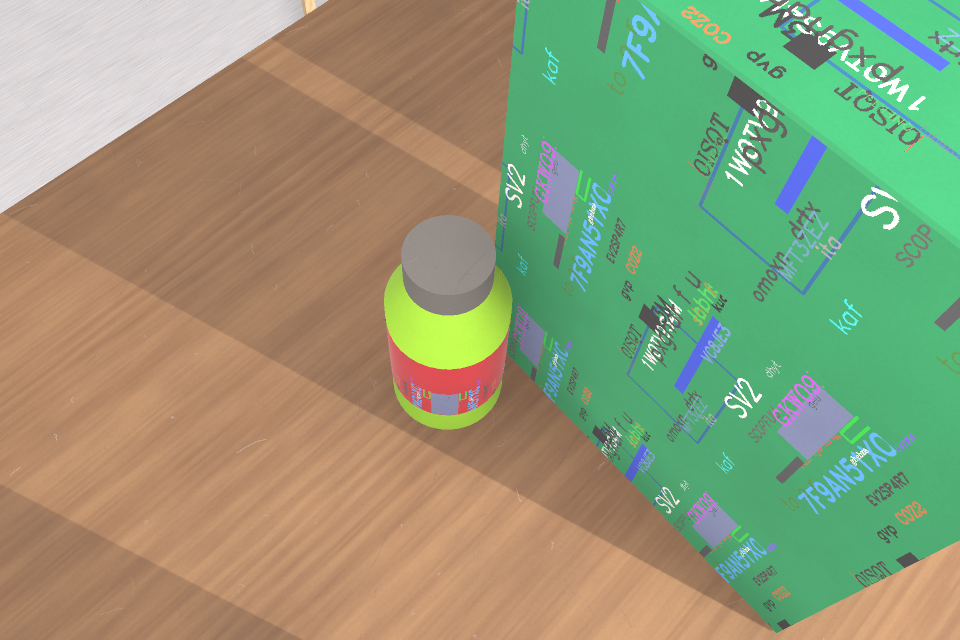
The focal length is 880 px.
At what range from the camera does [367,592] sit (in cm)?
31.9

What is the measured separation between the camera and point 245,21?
4.753 ft

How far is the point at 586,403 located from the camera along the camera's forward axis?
0.33m

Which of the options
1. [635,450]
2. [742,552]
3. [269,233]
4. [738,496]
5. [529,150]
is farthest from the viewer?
[269,233]

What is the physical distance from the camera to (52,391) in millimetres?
352

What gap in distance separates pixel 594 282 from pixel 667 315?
0.099 feet

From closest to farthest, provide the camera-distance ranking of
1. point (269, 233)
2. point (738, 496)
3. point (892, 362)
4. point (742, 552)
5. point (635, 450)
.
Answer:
1. point (892, 362)
2. point (738, 496)
3. point (742, 552)
4. point (635, 450)
5. point (269, 233)

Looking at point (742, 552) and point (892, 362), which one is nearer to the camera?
point (892, 362)

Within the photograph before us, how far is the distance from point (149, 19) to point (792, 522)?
145.0 centimetres

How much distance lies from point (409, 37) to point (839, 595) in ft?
1.07

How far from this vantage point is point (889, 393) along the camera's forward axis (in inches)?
7.61

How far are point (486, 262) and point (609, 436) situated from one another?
0.10 m

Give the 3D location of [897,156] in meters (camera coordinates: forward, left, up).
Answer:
(0.165, -0.078, 0.031)

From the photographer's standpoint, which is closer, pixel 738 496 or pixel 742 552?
pixel 738 496

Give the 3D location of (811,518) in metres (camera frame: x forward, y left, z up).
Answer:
(0.251, -0.094, -0.056)

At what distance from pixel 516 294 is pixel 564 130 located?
0.322ft

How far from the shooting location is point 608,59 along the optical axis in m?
0.20

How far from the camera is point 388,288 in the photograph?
0.30 metres

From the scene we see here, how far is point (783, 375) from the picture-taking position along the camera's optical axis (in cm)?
22.1

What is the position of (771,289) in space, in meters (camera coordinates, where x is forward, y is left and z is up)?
(0.205, -0.068, 0.007)

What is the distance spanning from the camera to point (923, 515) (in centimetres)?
20.9

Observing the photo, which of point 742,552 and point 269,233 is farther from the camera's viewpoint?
point 269,233

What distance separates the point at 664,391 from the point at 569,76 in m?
0.11
